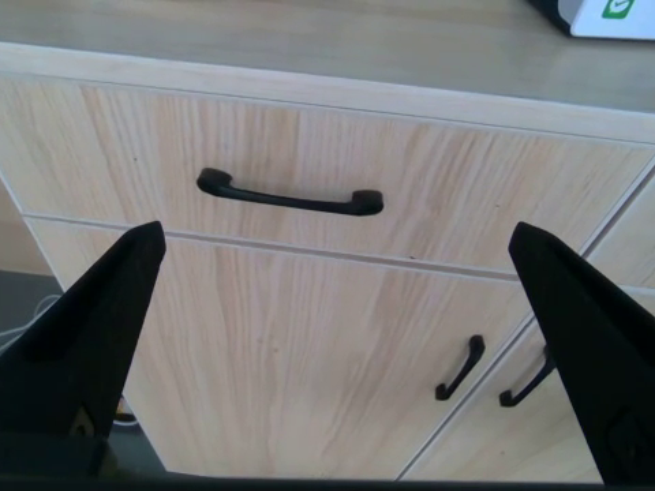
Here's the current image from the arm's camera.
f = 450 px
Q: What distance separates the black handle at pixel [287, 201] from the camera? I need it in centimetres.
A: The black handle at pixel [287, 201] is at a depth of 28.6 centimetres.
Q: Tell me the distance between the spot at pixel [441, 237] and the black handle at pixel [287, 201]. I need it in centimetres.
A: Measured point to point, the spot at pixel [441, 237] and the black handle at pixel [287, 201] are 11.5 centimetres apart.
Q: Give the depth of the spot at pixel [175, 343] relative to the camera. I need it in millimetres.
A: In camera coordinates, the spot at pixel [175, 343] has a depth of 476 millimetres.
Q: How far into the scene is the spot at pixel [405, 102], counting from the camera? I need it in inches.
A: Looking through the camera, the spot at pixel [405, 102] is about 9.8 inches away.
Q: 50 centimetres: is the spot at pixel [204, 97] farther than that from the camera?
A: No.
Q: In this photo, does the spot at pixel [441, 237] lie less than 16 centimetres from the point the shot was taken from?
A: No.
